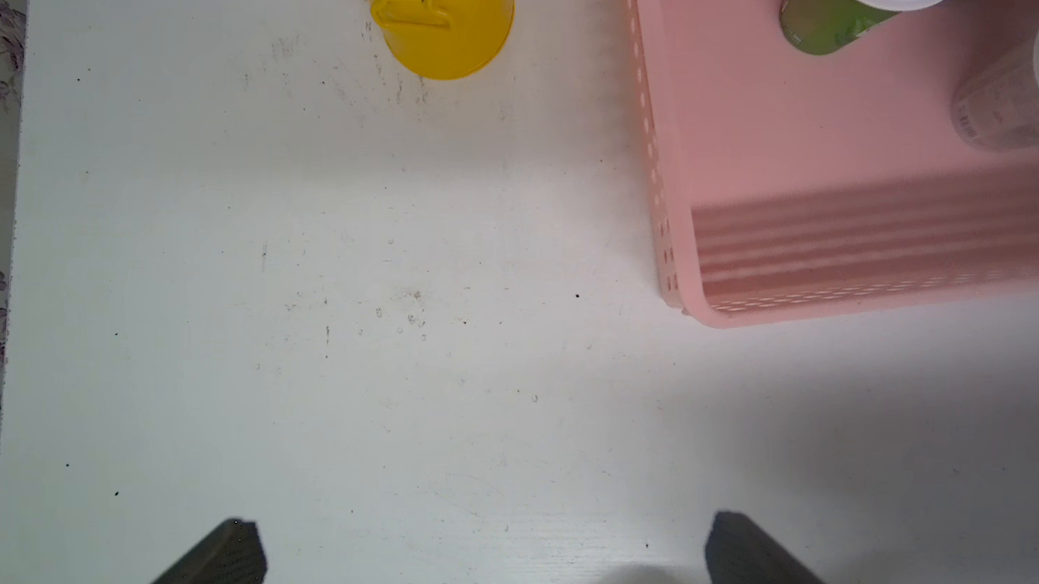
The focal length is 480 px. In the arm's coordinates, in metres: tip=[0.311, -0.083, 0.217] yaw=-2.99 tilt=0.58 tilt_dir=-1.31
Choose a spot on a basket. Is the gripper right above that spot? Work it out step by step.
Basket: pixel (827, 202)
Going straight down, the gripper lands at: (511, 390)
Error right in the image: about 0.195 m
Error up in the image: about 0.107 m
Image right, in the arm's axes = (cos(yaw), sin(yaw)) = (cos(-2.99), sin(-2.99)) = (-0.989, -0.151)
Image up, in the arm's axes = (-sin(yaw), cos(yaw)) = (0.151, -0.989)
Move = error right * image right + error up * image up = 0.195 * (-0.989, -0.151) + 0.107 * (0.151, -0.989) = (-0.177, -0.135) m
Target = tip + move = (0.311, -0.083) + (-0.177, -0.135) = (0.134, -0.218) m
Distance to move = sqrt((-0.177)^2 + (-0.135)^2) = 0.223 m
Lined up (within 0.02 m)? 0.223 >= 0.02, so no
